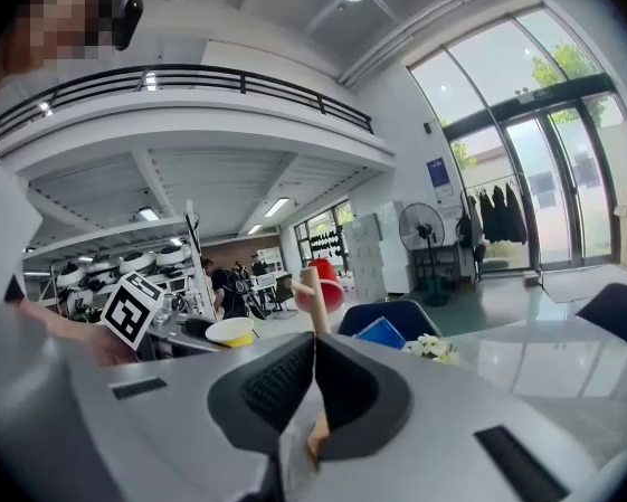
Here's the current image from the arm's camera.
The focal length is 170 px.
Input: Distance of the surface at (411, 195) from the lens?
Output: ~274.2 cm
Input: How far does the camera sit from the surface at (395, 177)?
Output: ~293.6 cm
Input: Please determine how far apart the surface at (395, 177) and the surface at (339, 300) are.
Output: ~347.2 cm
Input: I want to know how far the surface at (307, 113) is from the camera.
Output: ~173.4 cm
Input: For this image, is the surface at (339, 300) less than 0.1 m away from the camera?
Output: no
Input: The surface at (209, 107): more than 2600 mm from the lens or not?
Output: no
